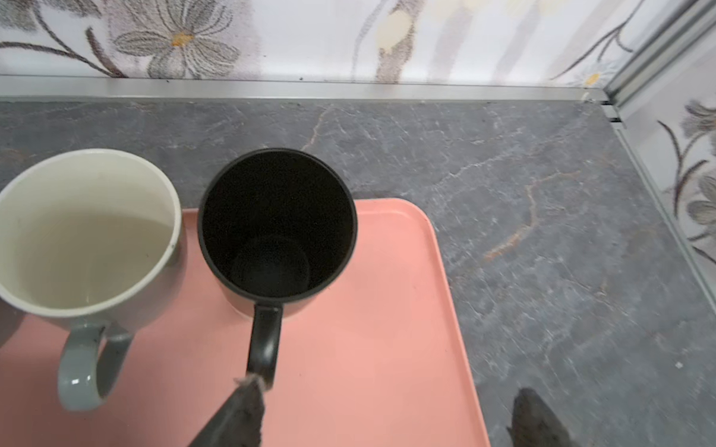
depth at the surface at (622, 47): 51 centimetres.
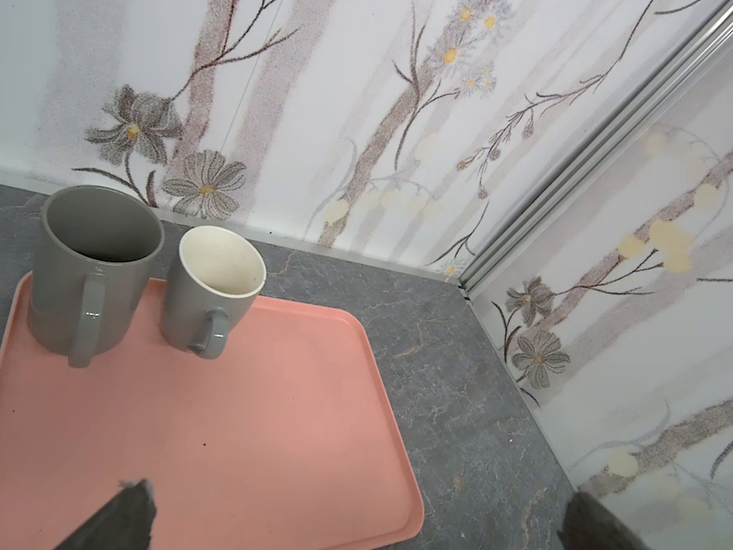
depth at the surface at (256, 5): 43 centimetres.
